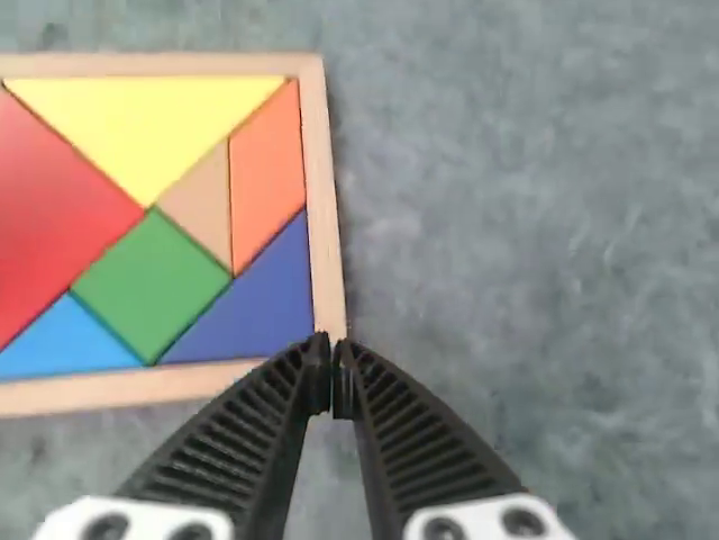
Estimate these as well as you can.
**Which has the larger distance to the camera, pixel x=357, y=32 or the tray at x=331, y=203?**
pixel x=357, y=32

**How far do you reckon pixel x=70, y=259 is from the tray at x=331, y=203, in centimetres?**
8.6cm

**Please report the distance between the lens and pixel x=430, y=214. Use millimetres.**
189mm

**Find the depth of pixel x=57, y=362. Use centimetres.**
15.5cm

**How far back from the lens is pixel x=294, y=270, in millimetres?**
169mm

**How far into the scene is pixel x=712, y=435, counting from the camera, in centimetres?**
17.1cm

